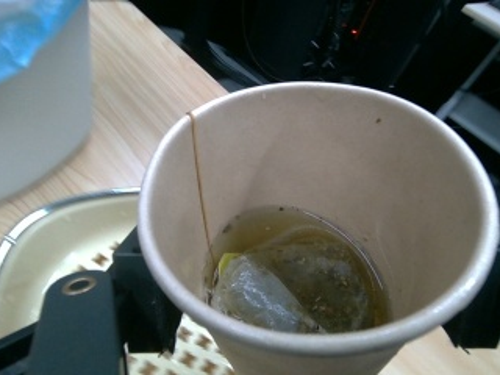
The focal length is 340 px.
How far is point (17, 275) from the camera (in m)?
0.15
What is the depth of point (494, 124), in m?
1.64
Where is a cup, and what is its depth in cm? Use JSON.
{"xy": [330, 149], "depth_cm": 9.8}
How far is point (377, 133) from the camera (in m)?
0.09
